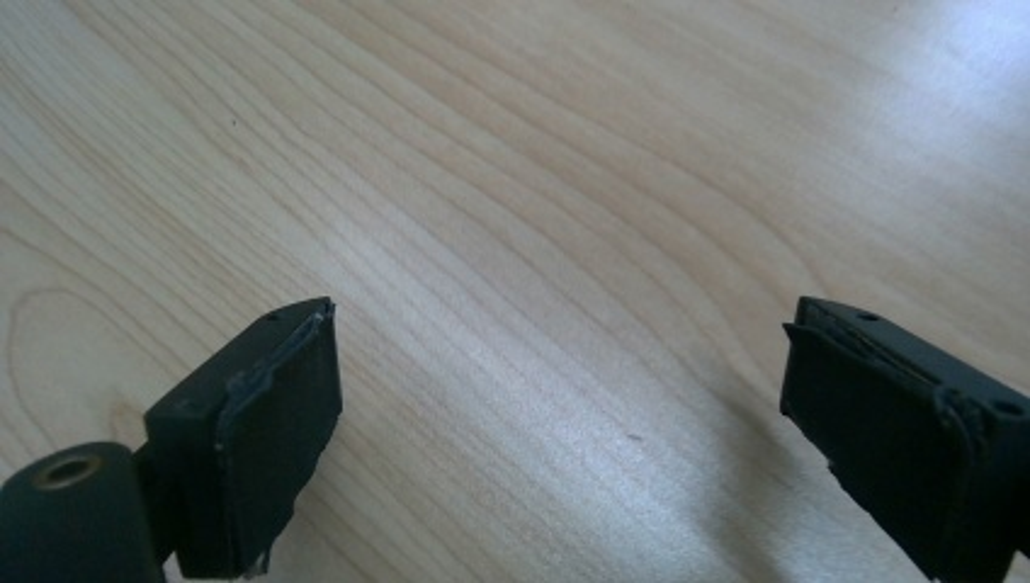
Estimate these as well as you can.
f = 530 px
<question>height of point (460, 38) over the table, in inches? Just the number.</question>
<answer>0.0</answer>
